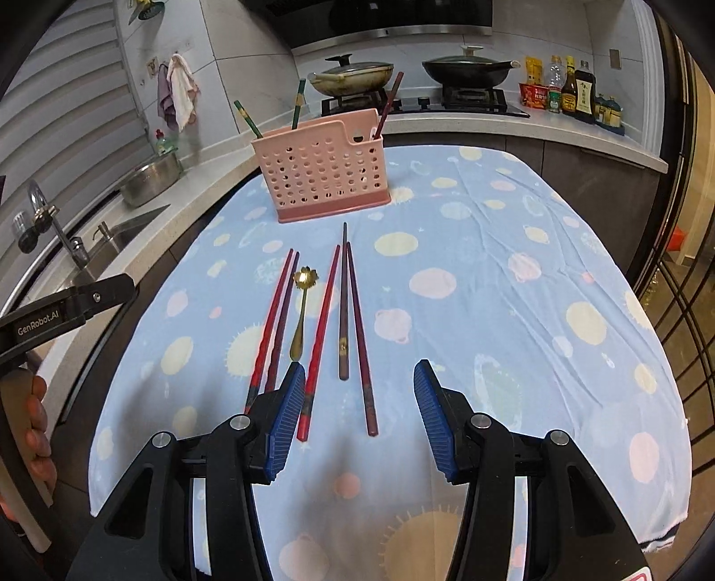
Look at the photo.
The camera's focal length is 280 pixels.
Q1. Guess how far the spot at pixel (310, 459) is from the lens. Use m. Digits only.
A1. 0.177

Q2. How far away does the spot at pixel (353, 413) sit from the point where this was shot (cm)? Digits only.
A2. 19.9

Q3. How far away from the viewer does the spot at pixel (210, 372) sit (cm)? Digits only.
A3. 24.5

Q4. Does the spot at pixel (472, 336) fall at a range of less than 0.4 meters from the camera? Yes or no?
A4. Yes

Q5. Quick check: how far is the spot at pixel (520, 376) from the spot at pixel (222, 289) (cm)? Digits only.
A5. 34.8

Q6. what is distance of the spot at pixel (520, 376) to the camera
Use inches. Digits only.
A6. 7.5

